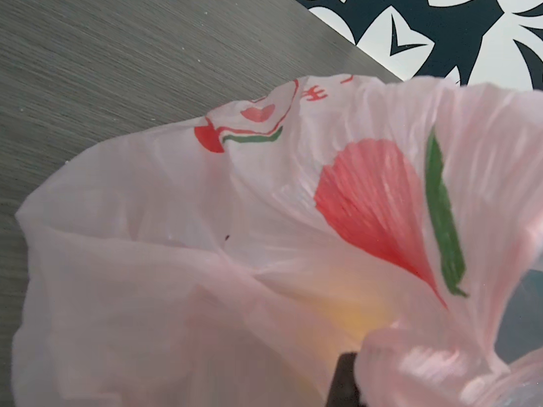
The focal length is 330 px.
Depth estimate for the spot at pixel <526, 58>, please. (Unit: cm) A rough figure will do. Leave out the unit.
Answer: 51
Distance of the spot at pixel <326, 3> from the lens, in cm? A rough figure will do. Leave out the unit.
Answer: 51
Range to the spot at pixel <524, 70>, in cm? A rough figure will do. Leave out the unit.
Answer: 53
i need the depth for the spot at pixel <17, 238>
(Unit: cm) A rough figure will do. Leave out the unit.
Answer: 19
depth check: the spot at pixel <205, 72> beyond the spot at pixel <518, 17>?
Answer: No.
